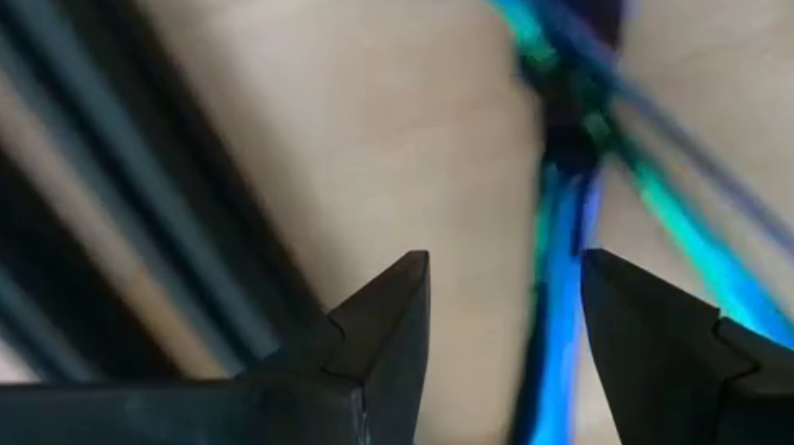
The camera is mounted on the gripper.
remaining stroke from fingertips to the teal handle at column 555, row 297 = 14 mm
